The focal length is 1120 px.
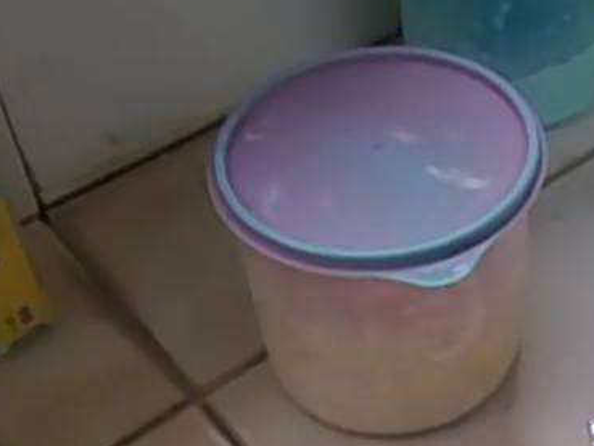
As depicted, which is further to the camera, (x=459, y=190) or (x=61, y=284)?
(x=61, y=284)

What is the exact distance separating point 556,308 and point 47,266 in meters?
0.329

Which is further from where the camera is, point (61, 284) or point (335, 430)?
point (61, 284)

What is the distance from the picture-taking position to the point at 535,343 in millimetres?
646

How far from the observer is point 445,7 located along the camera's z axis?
0.741 m

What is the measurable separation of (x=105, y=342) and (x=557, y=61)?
35.0 centimetres

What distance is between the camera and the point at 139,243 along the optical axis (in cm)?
74.1

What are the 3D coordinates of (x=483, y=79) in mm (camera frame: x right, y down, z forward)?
(100, -77, 596)

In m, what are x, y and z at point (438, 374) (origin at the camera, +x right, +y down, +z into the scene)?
(0.076, 0.082, 0.600)

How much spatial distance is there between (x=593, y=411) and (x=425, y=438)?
0.315ft

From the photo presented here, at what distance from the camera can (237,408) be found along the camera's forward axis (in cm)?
65.0

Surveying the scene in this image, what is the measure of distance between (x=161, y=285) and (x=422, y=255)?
0.233 m

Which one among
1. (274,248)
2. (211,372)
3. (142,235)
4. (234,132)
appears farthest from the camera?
(142,235)

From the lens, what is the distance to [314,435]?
2.060ft

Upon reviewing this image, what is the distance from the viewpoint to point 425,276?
51.2cm

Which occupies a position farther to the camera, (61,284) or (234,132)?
(61,284)

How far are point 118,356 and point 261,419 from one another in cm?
10.3

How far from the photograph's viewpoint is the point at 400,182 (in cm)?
55.4

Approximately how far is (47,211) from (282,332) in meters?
0.251

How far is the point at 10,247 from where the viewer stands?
2.152 ft

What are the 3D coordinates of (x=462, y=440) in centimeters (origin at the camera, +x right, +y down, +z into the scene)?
(9.2, 12.1, 61.7)

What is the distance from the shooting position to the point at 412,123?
582 millimetres

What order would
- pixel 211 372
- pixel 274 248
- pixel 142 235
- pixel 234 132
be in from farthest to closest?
pixel 142 235, pixel 211 372, pixel 234 132, pixel 274 248
